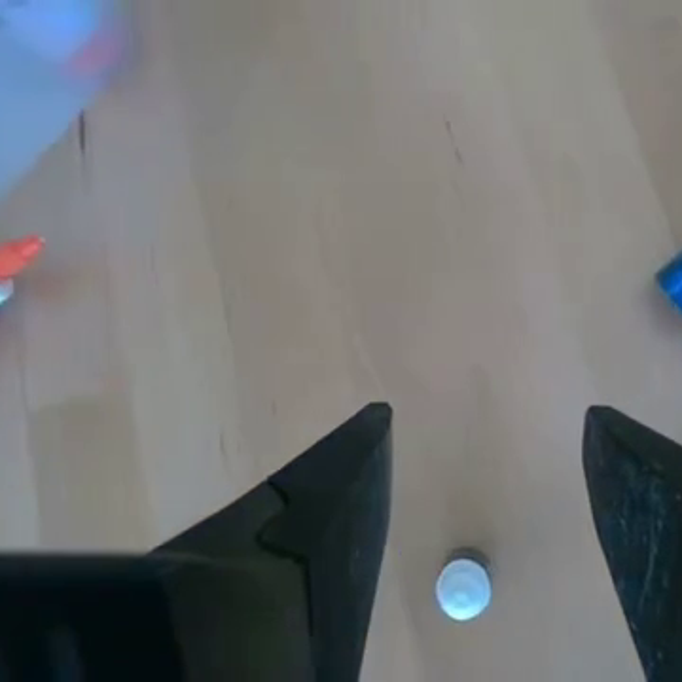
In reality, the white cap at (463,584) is 1.7cm wide.
